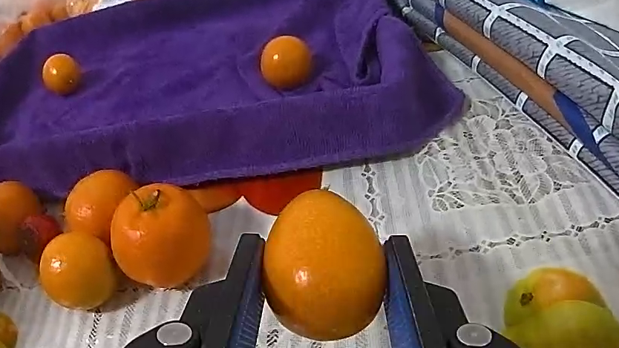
How wide does the large orange at column 321, row 261 measure? Use inches.
1.2
Which one is less deep in the scene, the large orange at column 321, row 261 or the small orange at column 160, row 237?
large orange
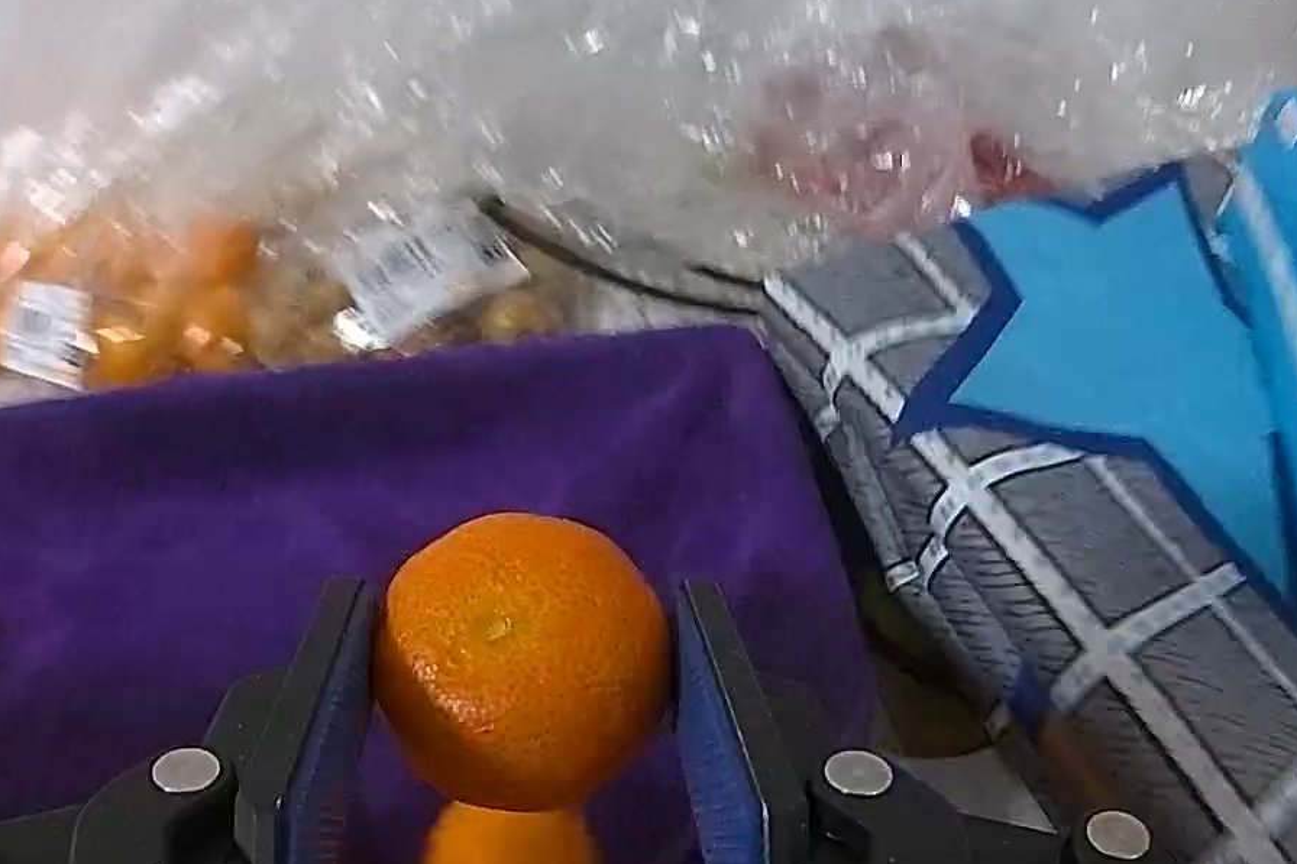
How wide does the orange at column 524, row 634 measure? Use inches.
1.4
